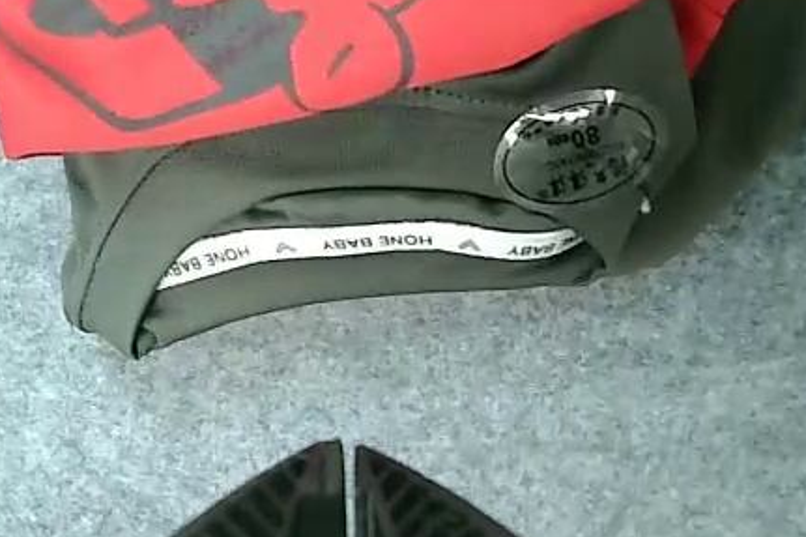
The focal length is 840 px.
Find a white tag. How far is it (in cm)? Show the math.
Pixel: (214, 255)
Opposite edges: (176, 261), (571, 231)
Size in pixels = √((571 - 176)² + (261 - 231)²) = 396 px
True size ≈ 9.5 cm
Distance = focal length × true size / size in pixels = 840 × 9.5 / 396 = 20.2 cm
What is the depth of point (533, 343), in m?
0.232
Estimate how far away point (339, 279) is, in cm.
20.7
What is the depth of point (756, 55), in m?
0.199
